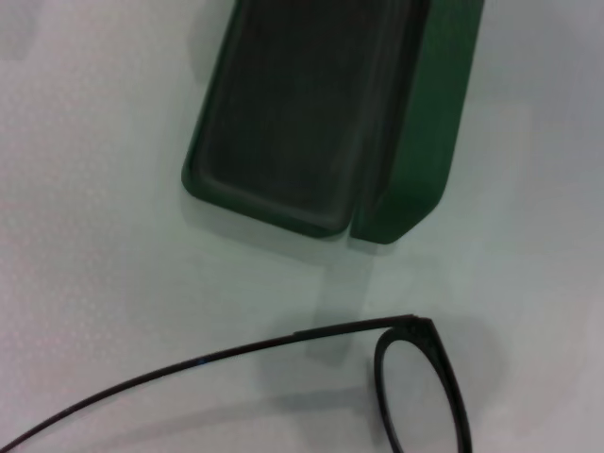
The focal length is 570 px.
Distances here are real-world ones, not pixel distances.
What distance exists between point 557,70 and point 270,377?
0.195 metres

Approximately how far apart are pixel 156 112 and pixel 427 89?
0.095m

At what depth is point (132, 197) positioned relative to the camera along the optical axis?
7.44 inches

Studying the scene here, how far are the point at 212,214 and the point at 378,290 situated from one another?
7.0 cm

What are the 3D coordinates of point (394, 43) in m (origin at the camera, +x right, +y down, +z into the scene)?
(0.034, -0.072, 0.225)

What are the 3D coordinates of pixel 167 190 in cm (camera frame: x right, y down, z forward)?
(-4.8, -1.3, 19.4)

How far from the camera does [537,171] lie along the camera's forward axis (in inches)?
10.17

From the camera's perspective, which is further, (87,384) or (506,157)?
(506,157)

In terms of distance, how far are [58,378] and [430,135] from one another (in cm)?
13.0

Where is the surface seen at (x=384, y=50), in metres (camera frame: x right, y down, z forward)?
(0.030, -0.070, 0.227)

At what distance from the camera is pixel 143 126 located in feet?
0.635

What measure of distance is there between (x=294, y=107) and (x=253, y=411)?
10.9 centimetres

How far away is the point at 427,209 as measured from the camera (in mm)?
153

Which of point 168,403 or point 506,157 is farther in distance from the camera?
point 506,157

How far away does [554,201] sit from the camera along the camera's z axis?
0.853ft

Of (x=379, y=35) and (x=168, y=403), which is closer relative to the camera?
(x=168, y=403)

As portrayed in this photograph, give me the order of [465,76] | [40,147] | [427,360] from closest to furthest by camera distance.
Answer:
[465,76] → [40,147] → [427,360]

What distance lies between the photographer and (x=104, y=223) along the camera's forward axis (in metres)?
0.184

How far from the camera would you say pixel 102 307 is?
181 millimetres

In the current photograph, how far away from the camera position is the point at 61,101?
185mm

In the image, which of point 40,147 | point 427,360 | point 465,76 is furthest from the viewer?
point 427,360

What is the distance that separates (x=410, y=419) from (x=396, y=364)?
21 millimetres

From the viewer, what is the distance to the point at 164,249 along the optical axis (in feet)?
0.625
